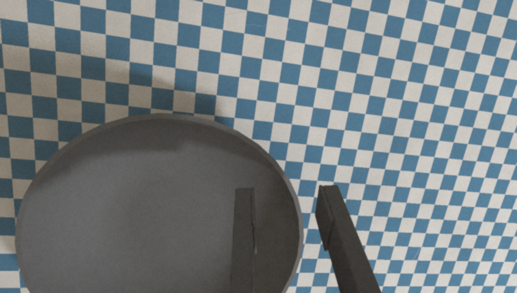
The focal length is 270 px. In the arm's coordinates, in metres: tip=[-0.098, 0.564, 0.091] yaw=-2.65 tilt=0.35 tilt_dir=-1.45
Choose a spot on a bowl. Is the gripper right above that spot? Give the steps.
Bowl: pixel (155, 211)
Going straight down, the gripper lands at: (271, 176)
Gap right in the picture: about -0.082 m
Gap up in the picture: about -0.030 m
Picture right, in the arm's axes = (cos(yaw), sin(yaw)) = (cos(-2.65), sin(-2.65)) = (-0.882, -0.472)
Picture up, in the arm's axes = (-sin(yaw), cos(yaw)) = (0.472, -0.882)
Move = gap right * picture right + gap up * picture up = -0.082 * (-0.882, -0.472) + (-0.030) * (0.472, -0.882) = (0.058, 0.065) m
Goal = tip + move = (-0.098, 0.564) + (0.058, 0.065) = (-0.040, 0.629) m
Length of the move = sqrt(0.058^2 + 0.065^2) = 0.087 m
Lined up (within 0.02 m)? 0.087 >= 0.02, so no
